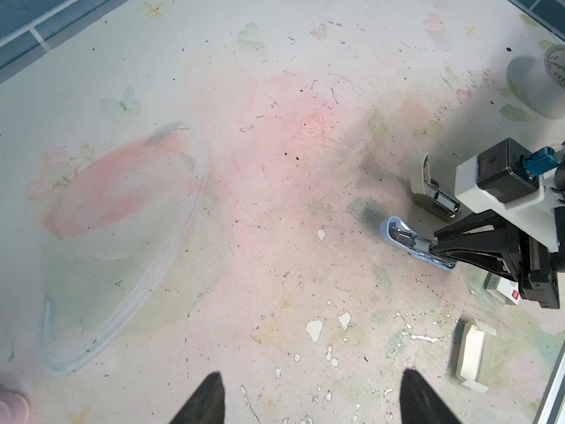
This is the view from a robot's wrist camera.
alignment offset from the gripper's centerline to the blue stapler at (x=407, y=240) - 116 mm right / 102 mm down
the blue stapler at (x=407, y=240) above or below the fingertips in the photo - above
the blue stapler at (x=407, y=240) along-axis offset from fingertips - 238 mm
